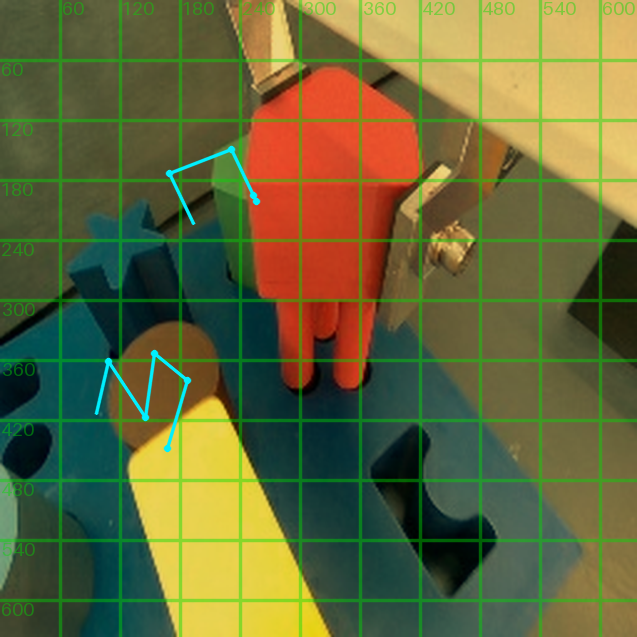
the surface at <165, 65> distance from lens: 0.312 m
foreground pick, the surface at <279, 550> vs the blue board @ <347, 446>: The surface at <279, 550>
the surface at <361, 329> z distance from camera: 0.163 m
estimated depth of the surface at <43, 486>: 0.177 m
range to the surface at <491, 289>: 0.286 m
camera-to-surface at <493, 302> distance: 0.281 m
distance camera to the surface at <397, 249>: 0.112 m
